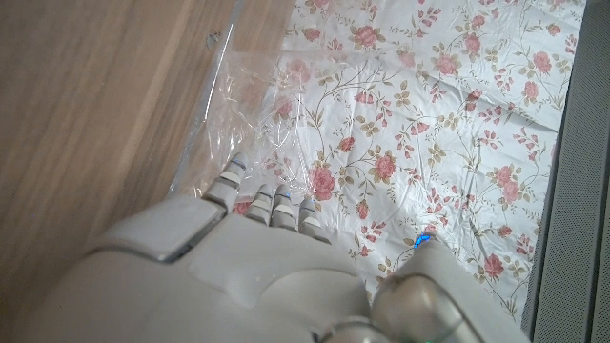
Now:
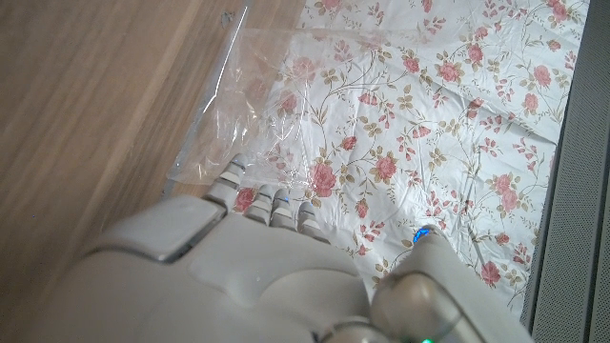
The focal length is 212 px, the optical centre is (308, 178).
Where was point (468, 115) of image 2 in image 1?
[467, 108]
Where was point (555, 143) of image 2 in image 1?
[556, 131]
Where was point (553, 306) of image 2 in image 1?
[557, 289]
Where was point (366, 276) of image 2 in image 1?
[368, 277]
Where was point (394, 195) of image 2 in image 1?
[394, 195]
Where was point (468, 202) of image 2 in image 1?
[469, 196]
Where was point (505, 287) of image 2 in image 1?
[508, 278]
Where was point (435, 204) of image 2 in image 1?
[435, 201]
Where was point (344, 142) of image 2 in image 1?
[342, 143]
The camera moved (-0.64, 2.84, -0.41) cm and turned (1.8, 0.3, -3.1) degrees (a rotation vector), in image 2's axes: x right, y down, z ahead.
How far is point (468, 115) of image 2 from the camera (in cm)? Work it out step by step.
In image 1: (467, 108)
Lens distortion: small
Without the rotation = (467, 108) rotated by (-1.8, -0.3, 3.1) degrees = (467, 124)
Disparity in y = 124 − 115 = 9 px, too small to triangulate
Depth by eye ≈ 62.4 cm
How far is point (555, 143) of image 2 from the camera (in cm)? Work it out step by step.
In image 1: (556, 131)
Lens distortion: small
Without the rotation = (556, 131) rotated by (-1.8, -0.3, 3.1) degrees = (554, 151)
Disparity in y = 151 − 143 = 8 px, too small to triangulate
Depth by eye ≈ 63.9 cm
